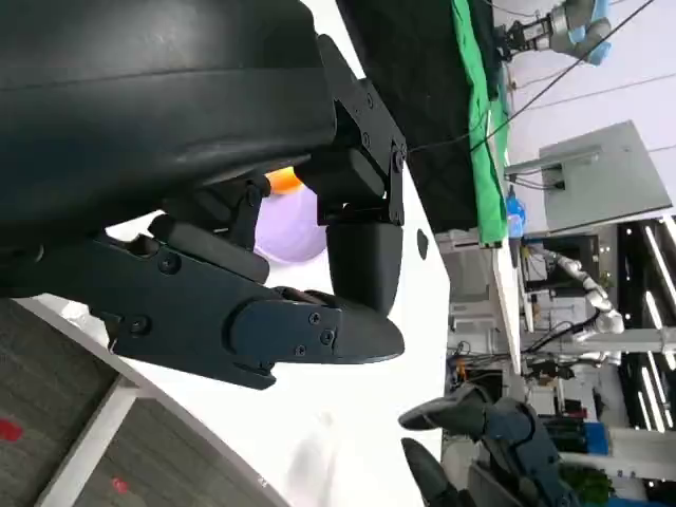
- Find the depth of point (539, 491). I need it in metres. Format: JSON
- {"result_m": 0.249}
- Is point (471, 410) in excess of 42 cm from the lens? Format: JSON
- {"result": false}
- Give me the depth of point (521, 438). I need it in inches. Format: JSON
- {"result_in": 10.0}
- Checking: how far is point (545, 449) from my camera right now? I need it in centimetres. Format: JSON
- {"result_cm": 25.9}
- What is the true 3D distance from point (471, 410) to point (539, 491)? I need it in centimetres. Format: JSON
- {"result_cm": 6.0}
